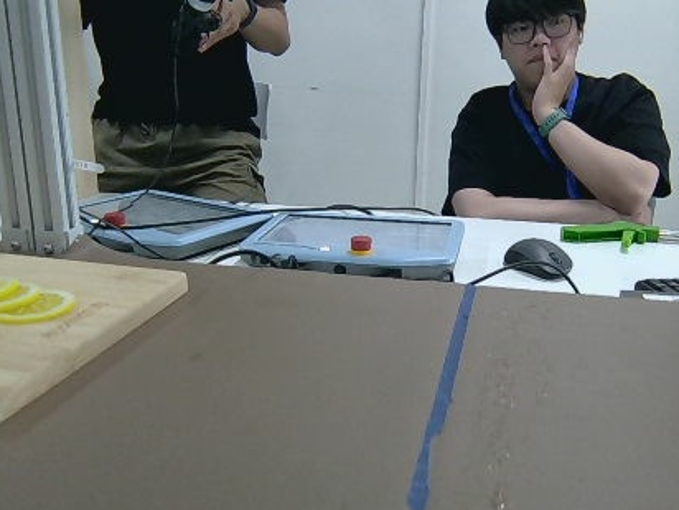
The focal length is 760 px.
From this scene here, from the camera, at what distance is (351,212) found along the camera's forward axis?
1262 millimetres

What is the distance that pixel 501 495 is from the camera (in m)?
0.37

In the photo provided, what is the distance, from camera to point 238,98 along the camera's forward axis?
182.0 centimetres

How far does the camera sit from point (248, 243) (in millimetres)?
1060

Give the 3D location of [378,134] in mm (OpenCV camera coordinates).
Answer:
(131, -401, 2573)

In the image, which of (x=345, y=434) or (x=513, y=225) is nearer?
(x=345, y=434)

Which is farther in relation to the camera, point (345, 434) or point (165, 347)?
point (165, 347)

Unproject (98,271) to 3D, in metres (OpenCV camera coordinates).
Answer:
(-0.196, 0.014, 0.643)

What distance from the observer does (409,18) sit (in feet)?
8.05

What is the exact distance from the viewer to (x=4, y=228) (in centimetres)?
72.8

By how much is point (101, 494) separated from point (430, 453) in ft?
0.55

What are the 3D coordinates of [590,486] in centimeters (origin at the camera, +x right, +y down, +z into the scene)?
(12.8, 11.8, 37.4)

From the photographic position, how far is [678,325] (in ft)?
1.92

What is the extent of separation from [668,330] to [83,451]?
1.406ft

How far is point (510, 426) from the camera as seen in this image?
1.420ft

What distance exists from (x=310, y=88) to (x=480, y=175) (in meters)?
1.14

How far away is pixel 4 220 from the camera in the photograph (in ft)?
2.38

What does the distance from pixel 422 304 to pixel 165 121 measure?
125.4cm

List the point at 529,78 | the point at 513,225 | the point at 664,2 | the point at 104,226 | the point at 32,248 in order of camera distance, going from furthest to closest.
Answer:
the point at 664,2 > the point at 529,78 > the point at 513,225 > the point at 104,226 > the point at 32,248

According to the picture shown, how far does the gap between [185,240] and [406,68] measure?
1.59 metres

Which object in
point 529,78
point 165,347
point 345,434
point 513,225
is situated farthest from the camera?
point 529,78

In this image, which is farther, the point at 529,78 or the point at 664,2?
the point at 664,2

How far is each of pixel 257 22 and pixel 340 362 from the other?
1.36 m
